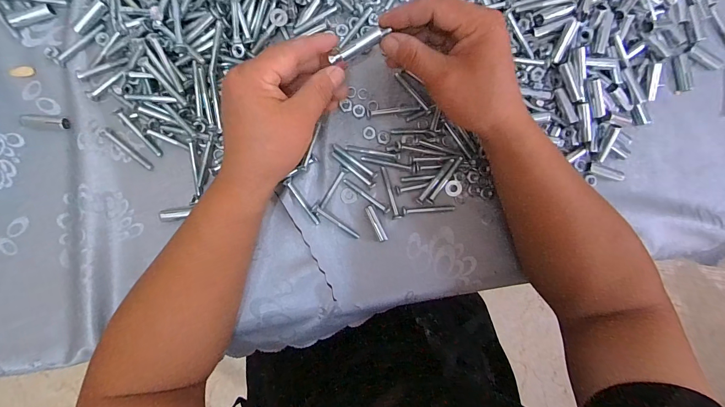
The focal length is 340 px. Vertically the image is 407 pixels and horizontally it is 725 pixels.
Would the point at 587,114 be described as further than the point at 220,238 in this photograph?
Yes

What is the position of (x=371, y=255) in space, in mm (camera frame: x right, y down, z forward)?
(9, 54, 352)

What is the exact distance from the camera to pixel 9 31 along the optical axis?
0.33 m

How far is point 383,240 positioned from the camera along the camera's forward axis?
34.7 cm

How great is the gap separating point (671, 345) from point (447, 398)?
0.943 ft

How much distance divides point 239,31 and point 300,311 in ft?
0.93

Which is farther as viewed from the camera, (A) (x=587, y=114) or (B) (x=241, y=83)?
(A) (x=587, y=114)

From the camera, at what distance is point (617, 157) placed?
366 millimetres

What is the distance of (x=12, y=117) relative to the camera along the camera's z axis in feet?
1.08

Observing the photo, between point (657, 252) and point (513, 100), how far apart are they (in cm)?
27.4

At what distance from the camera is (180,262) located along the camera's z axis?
0.907 feet

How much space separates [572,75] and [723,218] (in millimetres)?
239

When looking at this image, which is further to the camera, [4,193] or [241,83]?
[4,193]

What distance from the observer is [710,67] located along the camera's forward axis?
372mm

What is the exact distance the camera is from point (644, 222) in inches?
14.54

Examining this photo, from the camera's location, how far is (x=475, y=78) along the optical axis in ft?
0.84

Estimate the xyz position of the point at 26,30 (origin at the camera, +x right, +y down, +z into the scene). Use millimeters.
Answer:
(-327, -169, 331)

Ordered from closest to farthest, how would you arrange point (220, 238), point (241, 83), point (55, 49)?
point (241, 83) < point (220, 238) < point (55, 49)

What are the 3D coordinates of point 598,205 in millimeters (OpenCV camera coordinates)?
(209, 2, 301)

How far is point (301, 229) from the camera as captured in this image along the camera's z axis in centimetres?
34.6

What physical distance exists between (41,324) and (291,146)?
314 mm

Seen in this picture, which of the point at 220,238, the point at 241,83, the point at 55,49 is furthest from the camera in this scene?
the point at 55,49

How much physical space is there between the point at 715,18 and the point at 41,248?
743 mm
